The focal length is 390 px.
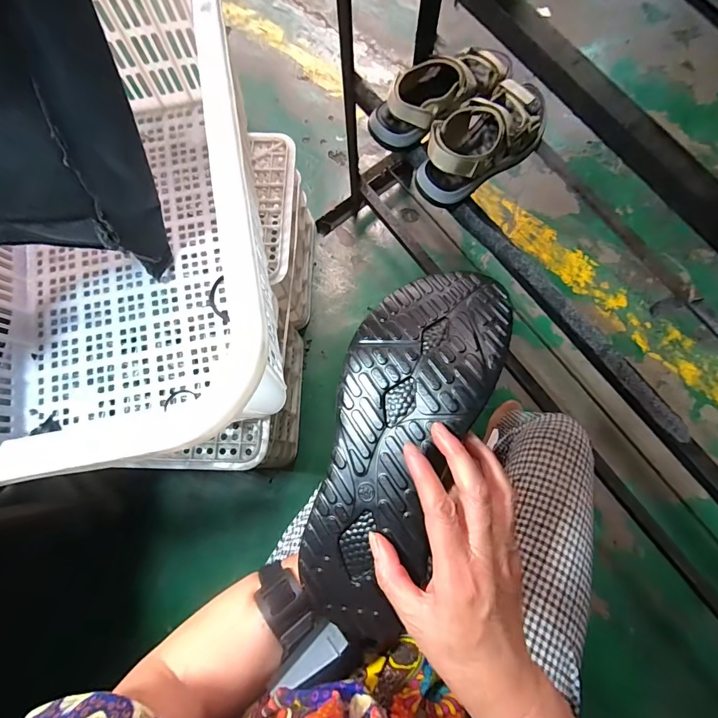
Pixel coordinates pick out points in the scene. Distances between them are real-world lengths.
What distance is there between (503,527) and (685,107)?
1.577m

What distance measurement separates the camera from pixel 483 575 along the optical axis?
0.759 ft

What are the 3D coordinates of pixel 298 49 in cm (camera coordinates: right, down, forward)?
(-19.0, -96.1, 121.8)

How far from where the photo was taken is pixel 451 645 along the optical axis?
22.6cm

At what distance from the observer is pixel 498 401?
1.010 metres

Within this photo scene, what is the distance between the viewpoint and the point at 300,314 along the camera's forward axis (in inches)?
38.64

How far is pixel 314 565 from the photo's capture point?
0.294m

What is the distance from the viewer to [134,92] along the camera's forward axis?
78.2 cm

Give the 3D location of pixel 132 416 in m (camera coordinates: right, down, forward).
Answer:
(-0.401, 0.103, 0.696)

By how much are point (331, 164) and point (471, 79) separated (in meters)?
0.610

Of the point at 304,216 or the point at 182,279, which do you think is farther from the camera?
the point at 304,216

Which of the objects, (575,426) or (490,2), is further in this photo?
(575,426)

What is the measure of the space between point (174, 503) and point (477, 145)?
3.265 feet

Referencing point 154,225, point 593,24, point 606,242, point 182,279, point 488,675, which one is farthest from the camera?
point 593,24

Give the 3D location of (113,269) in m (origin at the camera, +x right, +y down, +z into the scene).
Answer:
(-0.471, -0.172, 0.751)

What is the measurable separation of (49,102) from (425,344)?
48.8 centimetres

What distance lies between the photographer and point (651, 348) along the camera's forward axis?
1.041 meters

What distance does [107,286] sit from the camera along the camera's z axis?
0.746m

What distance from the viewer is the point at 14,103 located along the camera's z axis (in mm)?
415

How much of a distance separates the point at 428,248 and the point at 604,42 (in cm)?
93.2

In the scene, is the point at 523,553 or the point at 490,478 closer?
the point at 490,478

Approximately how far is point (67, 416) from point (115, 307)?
21.2cm

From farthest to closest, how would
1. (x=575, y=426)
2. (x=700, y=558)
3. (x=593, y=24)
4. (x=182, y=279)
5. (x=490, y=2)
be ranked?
(x=593, y=24)
(x=700, y=558)
(x=182, y=279)
(x=575, y=426)
(x=490, y=2)
